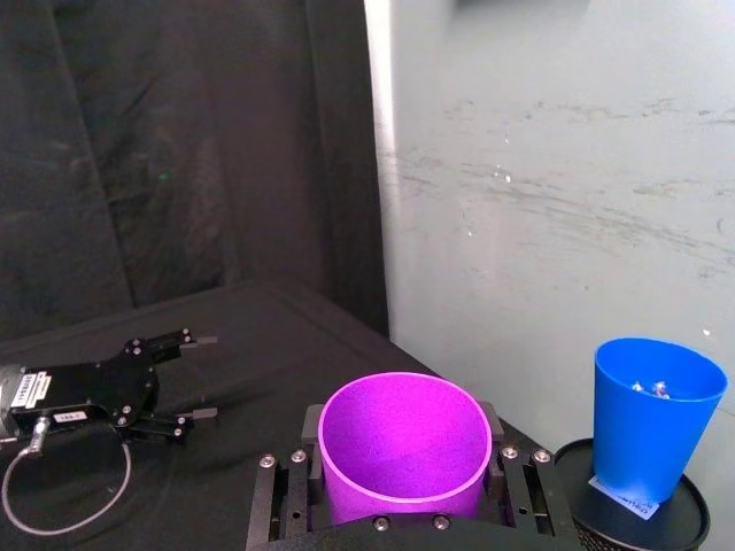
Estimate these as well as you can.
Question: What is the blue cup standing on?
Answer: A round black stand

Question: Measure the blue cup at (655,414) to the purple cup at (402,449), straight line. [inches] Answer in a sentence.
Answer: Going straight from the blue cup at (655,414) to the purple cup at (402,449) covers 5.9in.

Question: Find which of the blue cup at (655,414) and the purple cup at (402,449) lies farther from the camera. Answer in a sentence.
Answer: Looking at the blue cup at (655,414) and the purple cup at (402,449), the one further back is the blue cup.

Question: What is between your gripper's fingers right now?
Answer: A purple cup

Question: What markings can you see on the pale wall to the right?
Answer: The wall has dark, streaky scuff marks and a few small bright specks.

